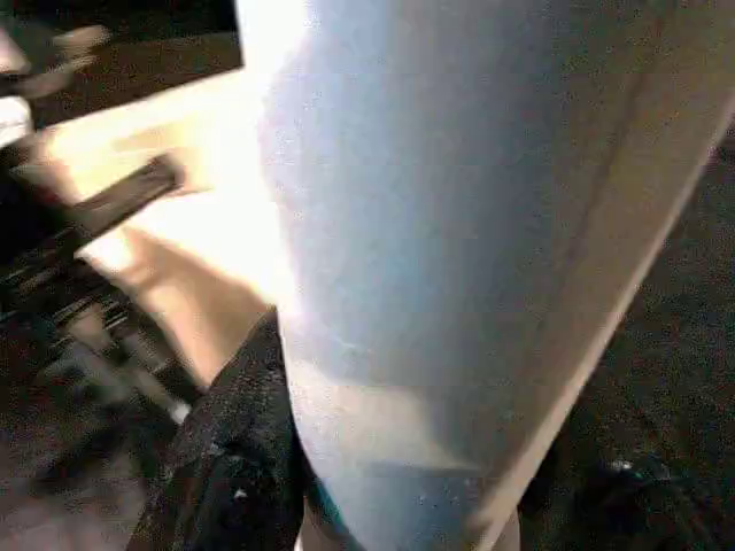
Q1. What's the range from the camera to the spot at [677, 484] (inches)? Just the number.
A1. 2.5

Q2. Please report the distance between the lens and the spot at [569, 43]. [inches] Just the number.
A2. 1.3

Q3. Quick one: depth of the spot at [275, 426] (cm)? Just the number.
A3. 7.3

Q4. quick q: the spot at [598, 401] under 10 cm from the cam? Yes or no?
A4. Yes

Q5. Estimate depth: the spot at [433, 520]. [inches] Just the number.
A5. 2.8

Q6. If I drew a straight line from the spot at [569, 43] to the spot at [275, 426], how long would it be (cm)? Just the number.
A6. 6.4

